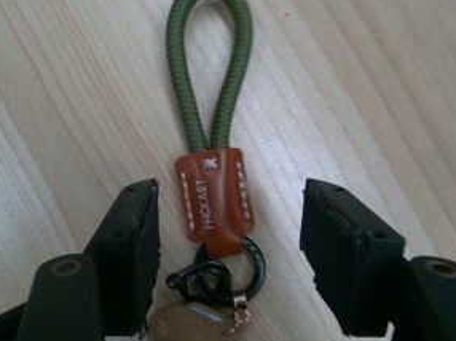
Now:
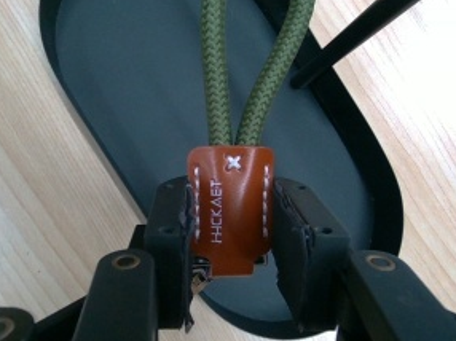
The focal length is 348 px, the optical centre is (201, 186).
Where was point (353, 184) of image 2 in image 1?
out of view
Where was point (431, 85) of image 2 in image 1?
out of view
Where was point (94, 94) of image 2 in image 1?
out of view
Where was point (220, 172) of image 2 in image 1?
moved
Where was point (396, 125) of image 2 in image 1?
out of view
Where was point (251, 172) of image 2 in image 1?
moved
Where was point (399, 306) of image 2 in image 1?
on the gripper
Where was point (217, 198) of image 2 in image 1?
moved
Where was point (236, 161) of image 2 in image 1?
moved
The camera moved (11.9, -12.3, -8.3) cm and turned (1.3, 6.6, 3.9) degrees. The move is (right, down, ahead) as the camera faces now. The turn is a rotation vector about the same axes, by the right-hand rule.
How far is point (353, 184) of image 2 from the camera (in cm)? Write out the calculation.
In image 1: out of view, so can't triangulate
Depth by eye ≈ 25.4 cm
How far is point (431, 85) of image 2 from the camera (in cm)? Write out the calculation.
In image 1: out of view, so can't triangulate
Depth by eye ≈ 26.7 cm
